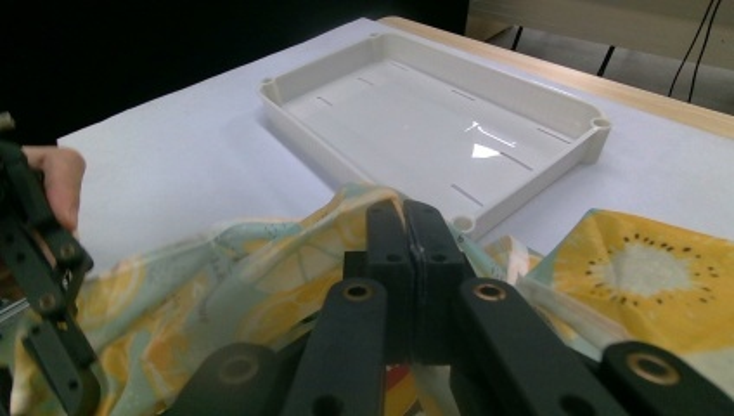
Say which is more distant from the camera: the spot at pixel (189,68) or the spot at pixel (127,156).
spot at pixel (189,68)
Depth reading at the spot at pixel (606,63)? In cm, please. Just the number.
164
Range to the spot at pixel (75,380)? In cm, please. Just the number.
14
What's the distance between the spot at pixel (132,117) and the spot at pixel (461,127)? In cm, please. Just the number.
43
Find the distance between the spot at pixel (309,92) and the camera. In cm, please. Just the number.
48
